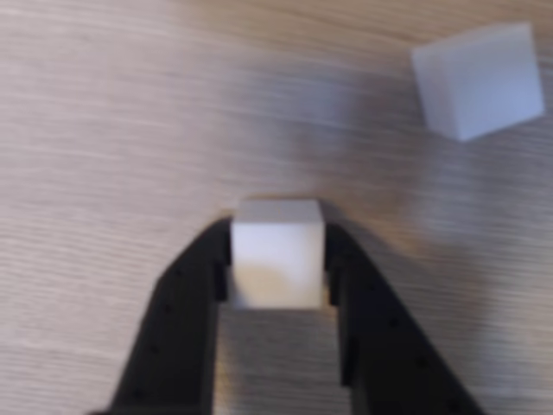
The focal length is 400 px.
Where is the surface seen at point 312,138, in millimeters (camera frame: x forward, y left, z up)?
(127, -14, 19)

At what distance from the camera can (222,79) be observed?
0.12m

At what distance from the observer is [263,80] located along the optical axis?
0.12m

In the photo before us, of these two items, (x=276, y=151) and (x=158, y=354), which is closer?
(x=158, y=354)

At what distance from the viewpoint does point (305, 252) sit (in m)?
0.11

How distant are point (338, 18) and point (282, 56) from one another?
25 millimetres

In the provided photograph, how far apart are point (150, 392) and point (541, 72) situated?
0.17 meters

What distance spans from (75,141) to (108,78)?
2.3cm

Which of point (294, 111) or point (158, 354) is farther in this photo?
point (294, 111)

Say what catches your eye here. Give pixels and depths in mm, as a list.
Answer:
- cream block (278, 253): 109 mm

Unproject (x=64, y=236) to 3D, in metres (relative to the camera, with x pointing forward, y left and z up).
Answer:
(0.119, 0.069, -0.014)

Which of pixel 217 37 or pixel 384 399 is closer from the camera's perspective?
pixel 384 399

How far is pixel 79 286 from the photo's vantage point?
0.12 m

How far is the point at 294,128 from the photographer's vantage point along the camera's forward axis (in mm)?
126

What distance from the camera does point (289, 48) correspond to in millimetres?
123

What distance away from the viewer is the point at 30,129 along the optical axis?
0.11m

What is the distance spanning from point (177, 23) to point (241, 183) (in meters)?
0.06

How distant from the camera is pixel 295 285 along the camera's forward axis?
111mm
